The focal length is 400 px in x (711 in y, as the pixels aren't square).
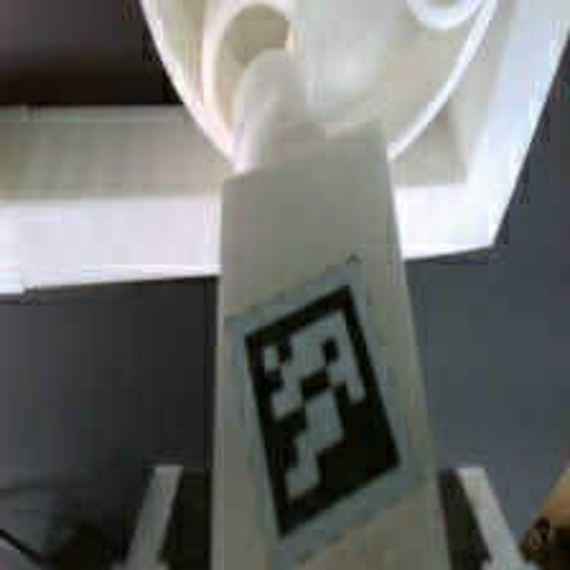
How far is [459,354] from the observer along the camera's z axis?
0.239m

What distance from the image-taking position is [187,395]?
8.63 inches

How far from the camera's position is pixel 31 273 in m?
0.130

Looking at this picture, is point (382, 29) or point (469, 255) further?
point (469, 255)

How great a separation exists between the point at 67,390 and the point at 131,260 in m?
0.098

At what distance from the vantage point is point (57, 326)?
0.185 metres

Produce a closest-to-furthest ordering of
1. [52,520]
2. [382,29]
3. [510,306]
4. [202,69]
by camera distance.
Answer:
[202,69] → [382,29] → [510,306] → [52,520]

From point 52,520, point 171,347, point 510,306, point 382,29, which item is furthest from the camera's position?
point 52,520

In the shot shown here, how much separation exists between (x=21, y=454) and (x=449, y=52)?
237mm

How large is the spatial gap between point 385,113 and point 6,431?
0.688 feet

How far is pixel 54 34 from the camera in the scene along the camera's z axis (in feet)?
0.430

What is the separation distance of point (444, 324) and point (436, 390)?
0.120ft

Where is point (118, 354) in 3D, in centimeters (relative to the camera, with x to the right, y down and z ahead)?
(-8.4, 2.1, 19.8)

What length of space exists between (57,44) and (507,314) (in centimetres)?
22.9

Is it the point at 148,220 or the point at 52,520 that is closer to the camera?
the point at 148,220

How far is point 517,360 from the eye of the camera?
251mm

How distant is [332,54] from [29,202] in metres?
0.099

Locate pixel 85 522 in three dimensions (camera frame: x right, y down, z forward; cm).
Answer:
(-13.0, 8.7, 25.8)

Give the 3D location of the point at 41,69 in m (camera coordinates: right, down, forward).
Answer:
(-0.083, -0.040, 0.135)

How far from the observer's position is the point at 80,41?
0.133 metres

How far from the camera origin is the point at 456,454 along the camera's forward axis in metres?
0.289

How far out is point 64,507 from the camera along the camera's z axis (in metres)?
0.248

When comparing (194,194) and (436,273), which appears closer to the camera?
(194,194)
